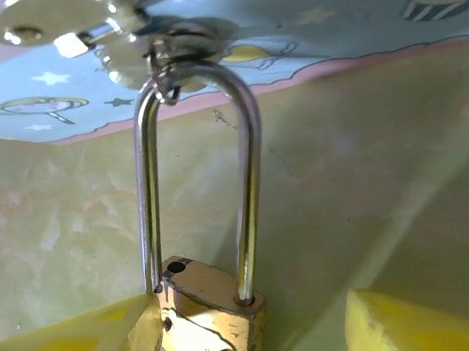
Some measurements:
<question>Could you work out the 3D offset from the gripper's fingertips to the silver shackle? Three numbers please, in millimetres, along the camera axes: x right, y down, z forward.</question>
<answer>(-8, -52, -24)</answer>
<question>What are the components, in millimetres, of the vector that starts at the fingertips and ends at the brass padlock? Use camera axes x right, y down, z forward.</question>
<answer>(-9, 0, 0)</answer>
